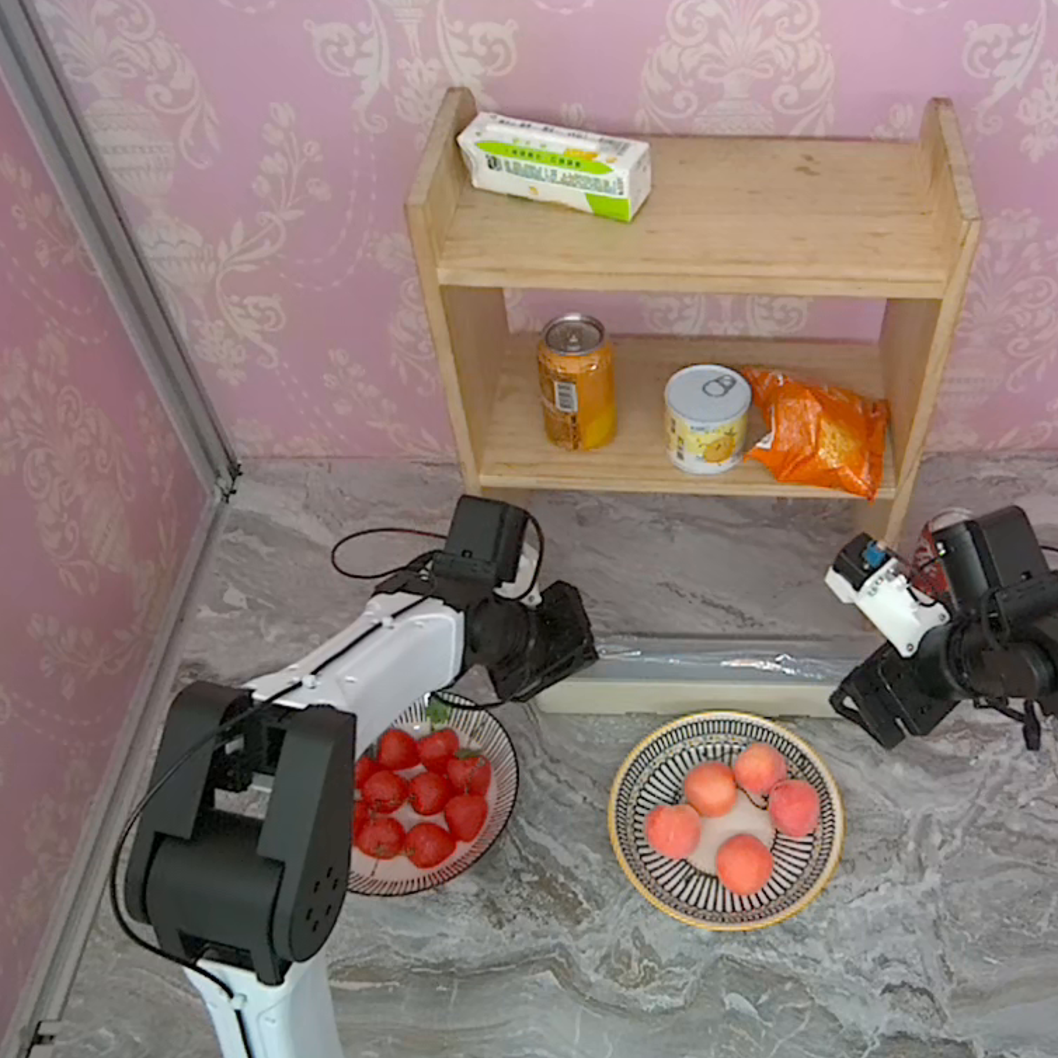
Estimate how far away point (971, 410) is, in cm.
120.0
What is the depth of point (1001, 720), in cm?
101.2
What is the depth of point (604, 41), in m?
0.88
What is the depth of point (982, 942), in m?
0.88
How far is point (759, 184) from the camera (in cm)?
83.3
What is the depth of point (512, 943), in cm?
87.8
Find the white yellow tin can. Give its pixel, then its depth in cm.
(705, 404), 90.3 cm
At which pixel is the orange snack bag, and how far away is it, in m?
(838, 439), 0.886 m
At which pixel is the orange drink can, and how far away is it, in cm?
(576, 355), 86.6 cm
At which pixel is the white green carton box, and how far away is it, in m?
(543, 160), 0.781 m
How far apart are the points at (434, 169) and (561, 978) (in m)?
0.64
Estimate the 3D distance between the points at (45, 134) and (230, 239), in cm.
17.5
